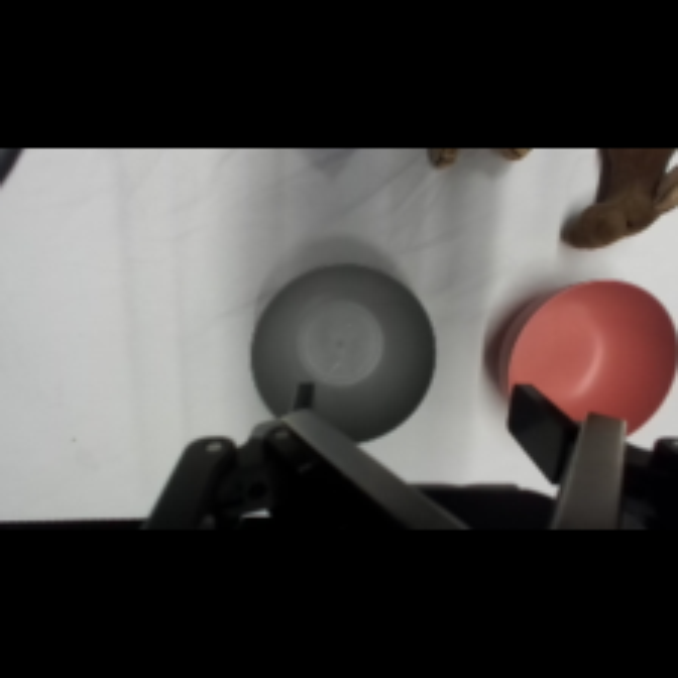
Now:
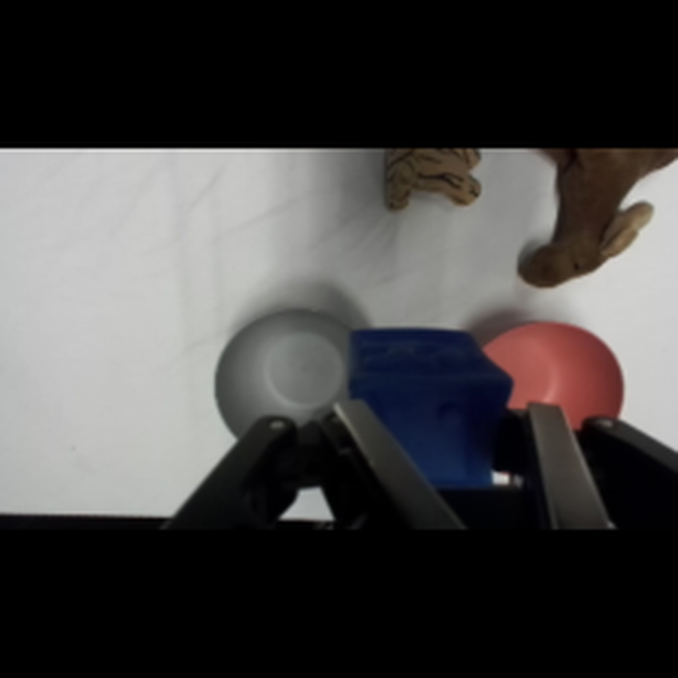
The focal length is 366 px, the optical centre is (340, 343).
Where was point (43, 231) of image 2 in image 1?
[52, 186]
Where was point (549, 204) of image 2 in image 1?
[591, 167]
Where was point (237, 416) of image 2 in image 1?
[273, 390]
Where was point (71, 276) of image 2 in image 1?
[81, 238]
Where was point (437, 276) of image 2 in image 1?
[480, 240]
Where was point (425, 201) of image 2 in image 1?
[473, 156]
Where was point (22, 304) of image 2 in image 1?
[22, 270]
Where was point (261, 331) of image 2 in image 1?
[299, 296]
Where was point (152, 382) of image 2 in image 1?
[170, 360]
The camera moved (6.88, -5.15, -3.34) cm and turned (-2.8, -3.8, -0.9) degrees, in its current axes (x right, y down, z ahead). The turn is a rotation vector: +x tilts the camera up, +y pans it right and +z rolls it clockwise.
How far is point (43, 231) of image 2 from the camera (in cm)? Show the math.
In image 1: (52, 186)
Lens distortion: small
Without the rotation = (52, 186) rotated by (2.8, 3.8, 0.9) degrees = (86, 168)
Parallax in y = 168 − 231 = -63 px
Pixels from centre = 168 − 343 = -175 px
Depth = (focal length × move down − pixels from centre × move ahead) ÷ parallax = (366 × (-5.15) − (-175) × (-3.34)) ÷ (-63) = (-1884.9 − 584.5) ÷ (-63) = -2469.4 ÷ (-63) = 39.2 cm
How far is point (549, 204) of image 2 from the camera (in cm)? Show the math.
In image 1: (591, 167)
Lens distortion: small
Without the rotation = (591, 167) rotated by (2.8, 3.8, 0.9) degrees = (639, 139)
Parallax in x = 639 − 549 = 90 px
Pixels from centre = 639 − 340 = 299 px
Depth = (focal length × move right − pixels from centre × move ahead) ÷ parallax = (366 × 6.88 − 299 × (-3.34)) ÷ 90 = (2518.08 − (-998.66)) ÷ 90 = 3516.74 ÷ 90 = 39.1 cm
